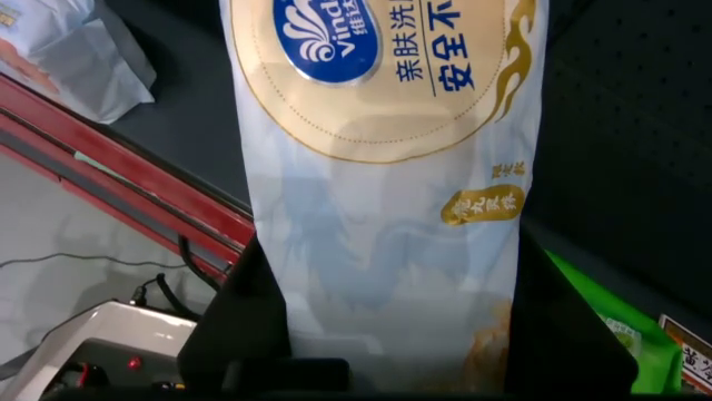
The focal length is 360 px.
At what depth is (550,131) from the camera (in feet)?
1.392

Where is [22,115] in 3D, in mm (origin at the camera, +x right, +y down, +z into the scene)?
(-322, -81, 360)

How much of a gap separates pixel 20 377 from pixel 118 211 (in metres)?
0.434

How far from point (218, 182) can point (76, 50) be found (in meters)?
0.137

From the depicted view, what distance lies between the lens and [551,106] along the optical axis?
17.10 inches

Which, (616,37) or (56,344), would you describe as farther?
(56,344)

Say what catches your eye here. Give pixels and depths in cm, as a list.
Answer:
- green wipes pack [624, 329]: 24.9 cm

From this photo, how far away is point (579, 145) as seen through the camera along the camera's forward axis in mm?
423

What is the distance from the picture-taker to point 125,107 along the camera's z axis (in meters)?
0.337

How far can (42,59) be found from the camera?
0.823 feet

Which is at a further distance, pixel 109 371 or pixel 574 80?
pixel 109 371

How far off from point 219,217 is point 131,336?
2.523 feet

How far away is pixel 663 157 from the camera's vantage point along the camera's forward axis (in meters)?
0.417

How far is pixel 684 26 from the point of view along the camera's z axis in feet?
1.048

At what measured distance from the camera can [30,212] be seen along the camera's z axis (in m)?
1.112

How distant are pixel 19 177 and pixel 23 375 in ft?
1.992

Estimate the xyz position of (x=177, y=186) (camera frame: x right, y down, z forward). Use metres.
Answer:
(-0.165, -0.011, 0.344)
